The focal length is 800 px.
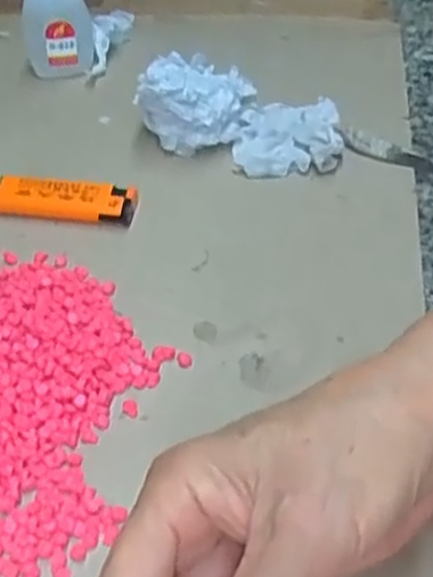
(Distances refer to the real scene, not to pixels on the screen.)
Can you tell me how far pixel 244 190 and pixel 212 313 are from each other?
93mm

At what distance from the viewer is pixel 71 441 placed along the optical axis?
34.4cm

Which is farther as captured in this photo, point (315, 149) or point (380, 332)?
point (315, 149)

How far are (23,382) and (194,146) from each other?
7.46 inches

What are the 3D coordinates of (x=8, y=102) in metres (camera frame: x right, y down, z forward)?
(-0.141, -0.126, 0.535)

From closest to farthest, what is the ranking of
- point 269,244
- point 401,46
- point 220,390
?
point 220,390 < point 269,244 < point 401,46

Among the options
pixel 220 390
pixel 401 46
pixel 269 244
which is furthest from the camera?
pixel 401 46

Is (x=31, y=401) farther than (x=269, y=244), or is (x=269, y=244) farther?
(x=269, y=244)

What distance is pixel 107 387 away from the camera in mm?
361

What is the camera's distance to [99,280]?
41.3 centimetres

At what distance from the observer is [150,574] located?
22.2 cm

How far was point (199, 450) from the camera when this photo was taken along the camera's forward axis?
0.237 metres

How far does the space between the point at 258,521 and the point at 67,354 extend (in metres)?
0.161

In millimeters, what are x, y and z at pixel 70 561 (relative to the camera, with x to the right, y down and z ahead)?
(-57, 107, 306)

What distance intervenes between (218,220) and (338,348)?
0.105 metres

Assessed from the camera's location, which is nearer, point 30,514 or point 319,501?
point 319,501

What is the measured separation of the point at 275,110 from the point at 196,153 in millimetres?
57

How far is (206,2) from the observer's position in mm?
612

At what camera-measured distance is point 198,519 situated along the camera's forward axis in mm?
230

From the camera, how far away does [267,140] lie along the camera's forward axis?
0.471 m

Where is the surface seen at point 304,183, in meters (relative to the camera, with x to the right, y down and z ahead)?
(0.050, -0.060, 0.462)

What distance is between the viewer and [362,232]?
0.444 meters

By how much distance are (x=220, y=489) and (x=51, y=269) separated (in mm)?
221
